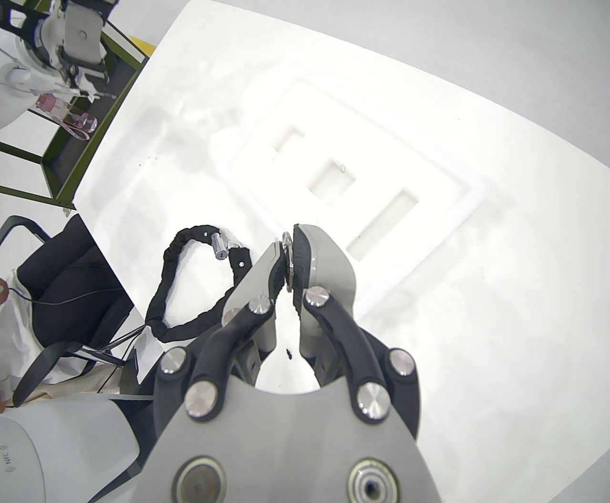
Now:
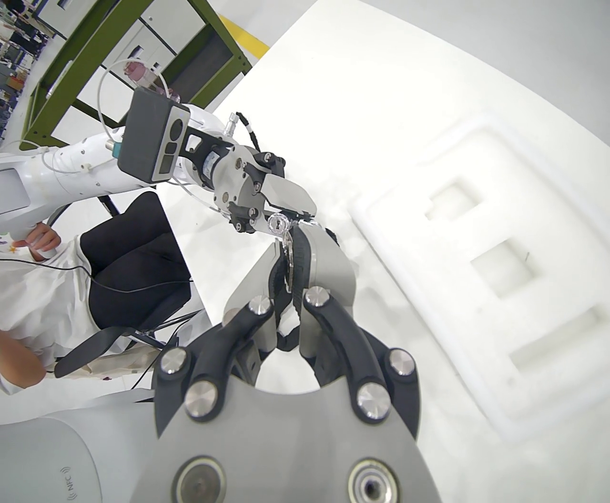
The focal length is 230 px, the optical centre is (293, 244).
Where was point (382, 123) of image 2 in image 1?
[241, 97]
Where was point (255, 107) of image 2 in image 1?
[144, 109]
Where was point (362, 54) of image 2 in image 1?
[220, 44]
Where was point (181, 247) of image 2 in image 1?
[104, 253]
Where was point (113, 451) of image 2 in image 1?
[54, 434]
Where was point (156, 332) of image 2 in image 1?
[113, 349]
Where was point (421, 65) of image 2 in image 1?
[264, 43]
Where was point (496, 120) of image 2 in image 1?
[307, 69]
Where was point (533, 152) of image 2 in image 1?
[337, 87]
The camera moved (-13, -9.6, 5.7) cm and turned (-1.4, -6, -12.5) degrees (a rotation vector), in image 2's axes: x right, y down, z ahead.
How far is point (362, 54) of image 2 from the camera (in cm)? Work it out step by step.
In image 1: (220, 44)
Lens distortion: too large to triangulate
Depth ≈ 38.2 cm
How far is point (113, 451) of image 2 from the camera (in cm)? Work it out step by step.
In image 1: (54, 434)
Lens distortion: too large to triangulate
Depth ≈ 30.8 cm
